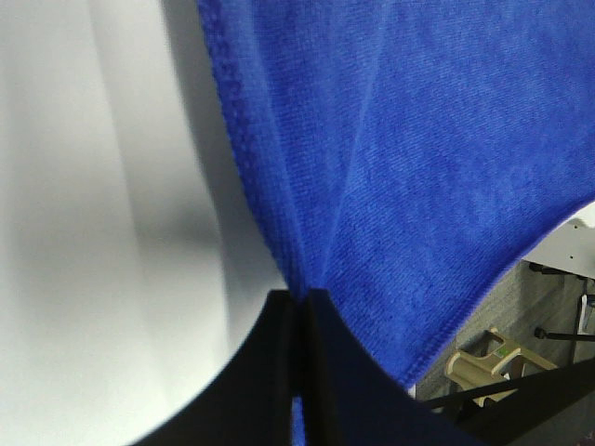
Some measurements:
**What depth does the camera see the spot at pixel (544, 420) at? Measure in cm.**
About 39.0 cm.

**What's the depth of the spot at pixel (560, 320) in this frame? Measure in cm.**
Around 257.7 cm.

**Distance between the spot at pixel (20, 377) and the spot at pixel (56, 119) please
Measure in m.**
Around 0.063 m.

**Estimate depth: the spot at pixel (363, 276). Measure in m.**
The spot at pixel (363, 276) sits about 0.164 m away.

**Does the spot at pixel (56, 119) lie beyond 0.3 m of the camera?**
No.

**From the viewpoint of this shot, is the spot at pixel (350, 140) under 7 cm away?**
No.

